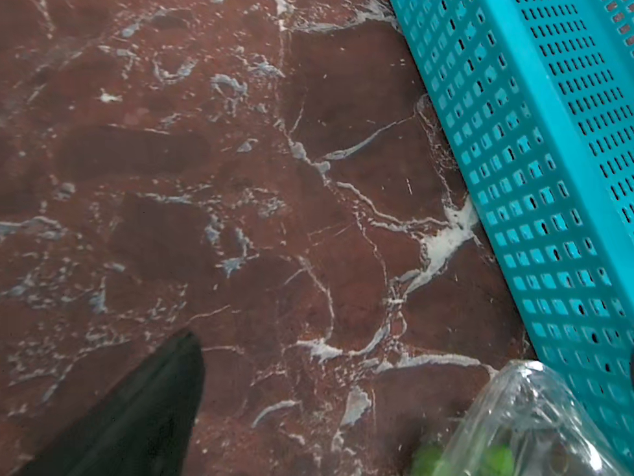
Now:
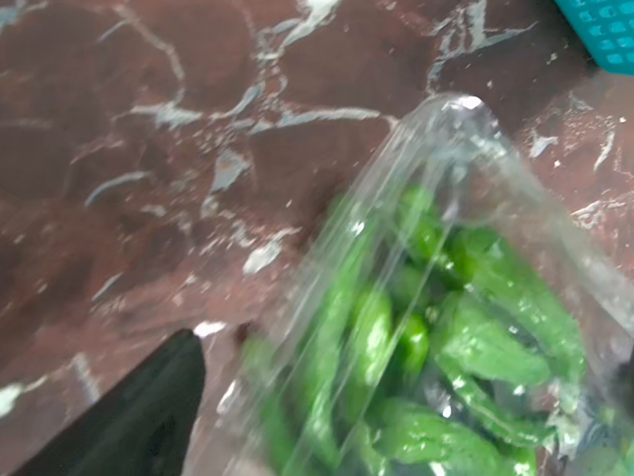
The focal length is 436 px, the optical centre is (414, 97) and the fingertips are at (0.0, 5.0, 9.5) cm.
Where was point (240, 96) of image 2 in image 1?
[372, 336]
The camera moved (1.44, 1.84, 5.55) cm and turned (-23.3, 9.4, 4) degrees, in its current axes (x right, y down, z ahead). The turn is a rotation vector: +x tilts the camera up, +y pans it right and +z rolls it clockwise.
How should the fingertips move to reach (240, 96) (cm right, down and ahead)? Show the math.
Same point in image 1: (372, 336)
Lens distortion: small
Corrected for the turn = (372, 336) rotated by (23.3, -9.4, -4) degrees = (316, 146)
Disparity in x = 316 − 240 = 76 px
Pixels from centre = 316 − 414 = -98 px
Depth = (focal length × move right − pixels from centre × move ahead) / disparity = (436 × 1.44 − (-98) × 5.55) / 76 = (627.84 − (-543.9)) / 76 = 1171.74 / 76 = 15.4 cm
Right of the camera = (x − centre x) × depth / focal length = (240 − 414) × 15.4 / 436 = -6.1 cm
Down from the camera = (y − centre y) × depth / focal length = (96 − 97) × 15.4 / 436 = 0.0 cm
From the fingertips = (right, down, depth) − fingertips = (-6.1, 0.0, 15.4) − (0.0, 5.0, 9.5) = (-6.1, -5.0, 5.9) cm
Between the fingers? no
